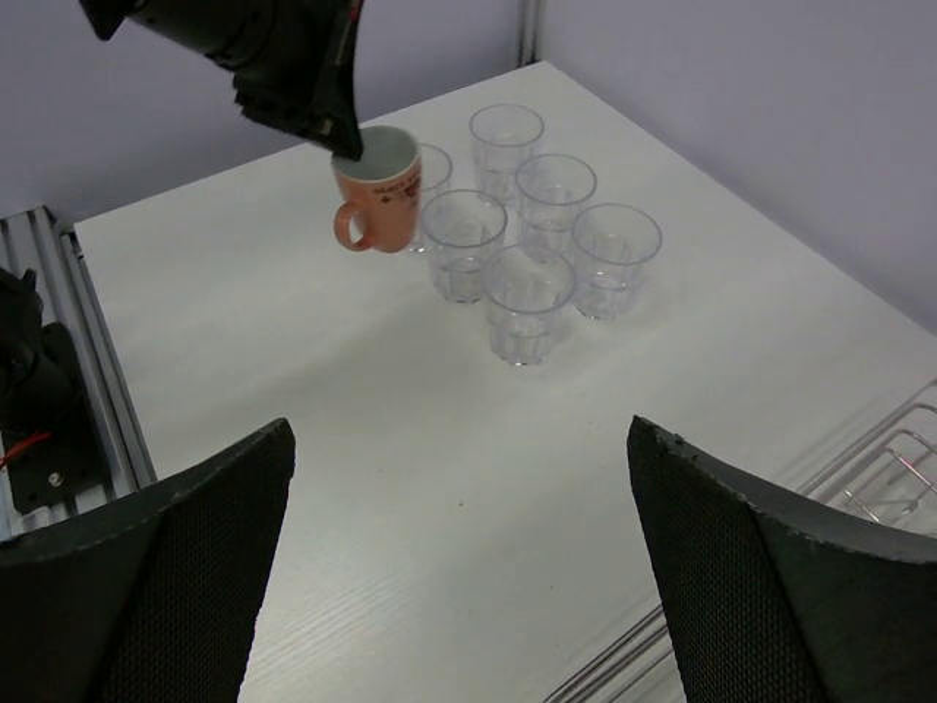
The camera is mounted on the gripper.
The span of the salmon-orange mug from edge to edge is 6.2 centimeters.
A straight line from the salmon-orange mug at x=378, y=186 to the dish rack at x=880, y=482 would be 47.6 centimeters long.
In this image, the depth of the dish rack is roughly 47.4 centimeters.
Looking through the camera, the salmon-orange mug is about 42.5 centimeters away.
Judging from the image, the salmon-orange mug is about 9.7 centimeters long.
